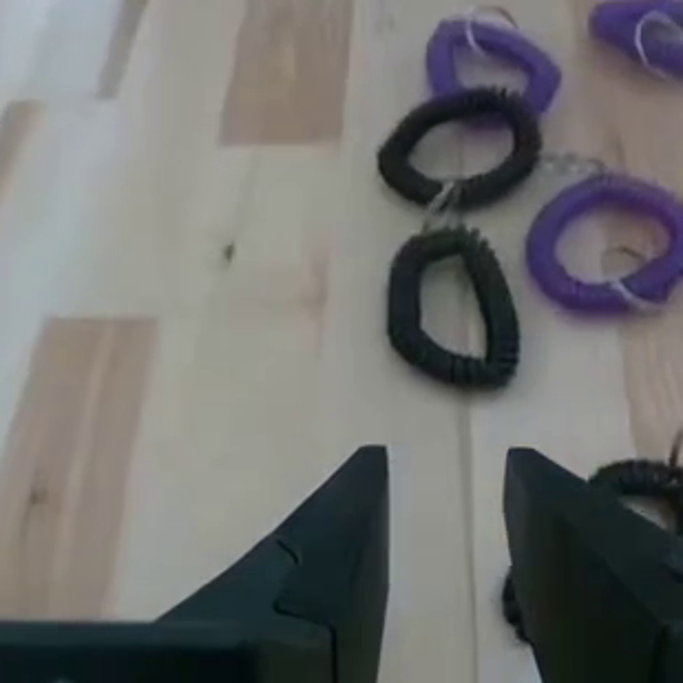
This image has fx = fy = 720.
**Question:** From the camera's viewpoint, should the black spring keychain located at 452,197 be moved left or right to close the sideways gap to the purple keychain located at 637,292?
**Answer:** right

**Question:** Consider two statements: the purple keychain located at 637,292 is to the right of the black spring keychain located at 452,197, and the purple keychain located at 637,292 is to the left of the black spring keychain located at 452,197. Which statement holds, the second claim or the first claim?
**Answer:** the first claim

